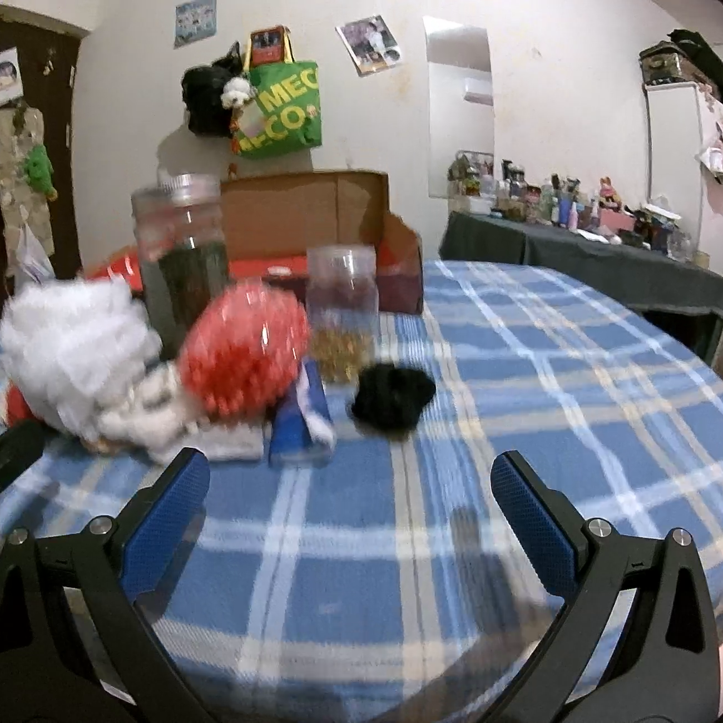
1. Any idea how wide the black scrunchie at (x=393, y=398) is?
3.6 cm.
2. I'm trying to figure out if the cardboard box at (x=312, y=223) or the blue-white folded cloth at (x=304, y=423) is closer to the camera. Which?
The blue-white folded cloth.
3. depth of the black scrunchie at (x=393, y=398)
15.7 cm.
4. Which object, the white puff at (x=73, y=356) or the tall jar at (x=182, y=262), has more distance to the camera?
The tall jar.
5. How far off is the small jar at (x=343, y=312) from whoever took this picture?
19.2 cm.
